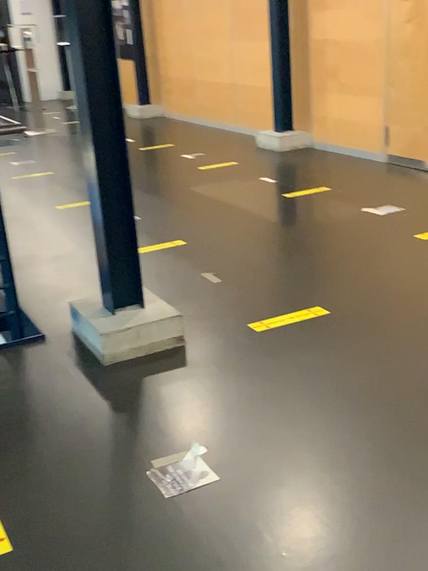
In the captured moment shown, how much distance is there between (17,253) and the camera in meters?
5.00

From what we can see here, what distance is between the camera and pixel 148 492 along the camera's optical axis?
2.47m

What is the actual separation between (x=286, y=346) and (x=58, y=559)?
154 cm

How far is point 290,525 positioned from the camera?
7.40 ft

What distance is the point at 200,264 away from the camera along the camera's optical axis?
4.61 meters

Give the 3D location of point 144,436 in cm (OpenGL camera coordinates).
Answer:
(-25, -53, -281)

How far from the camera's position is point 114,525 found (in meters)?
2.31

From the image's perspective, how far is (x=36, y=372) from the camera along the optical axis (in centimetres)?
339

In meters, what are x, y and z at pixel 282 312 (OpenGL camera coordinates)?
(0.33, -0.13, -3.78)

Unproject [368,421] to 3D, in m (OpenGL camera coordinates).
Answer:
(0.55, -0.48, -2.78)

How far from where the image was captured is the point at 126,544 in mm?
2229

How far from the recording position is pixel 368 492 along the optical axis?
2.37 metres

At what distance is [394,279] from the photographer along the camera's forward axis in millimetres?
4155
